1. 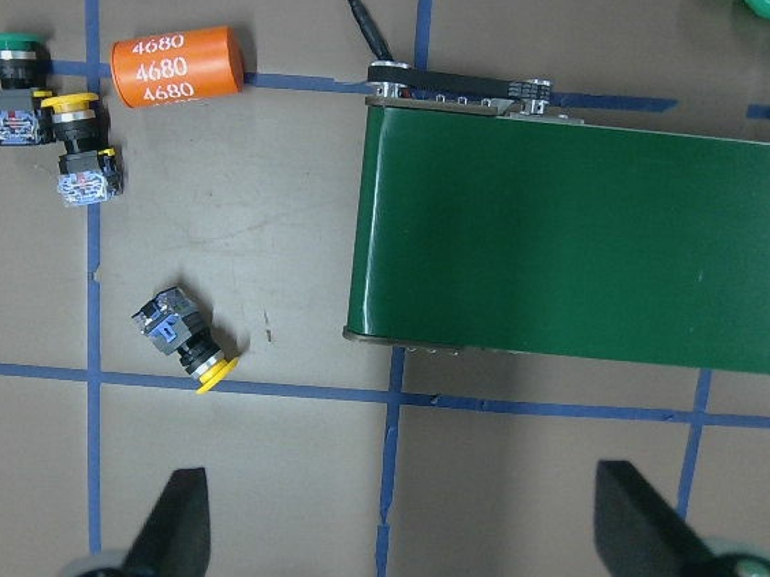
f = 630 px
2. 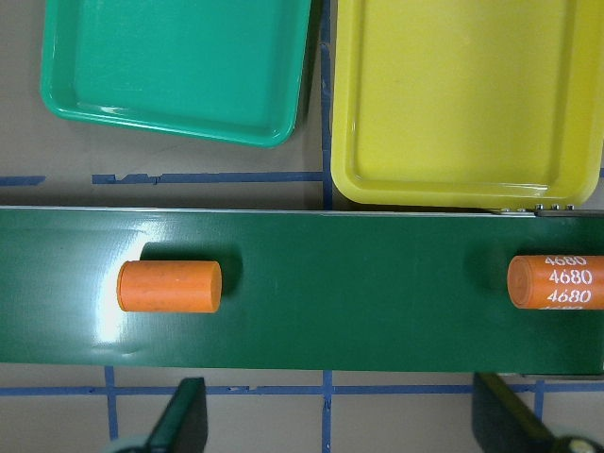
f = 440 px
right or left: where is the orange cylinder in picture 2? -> left
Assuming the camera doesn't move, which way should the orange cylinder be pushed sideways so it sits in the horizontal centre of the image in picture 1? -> right
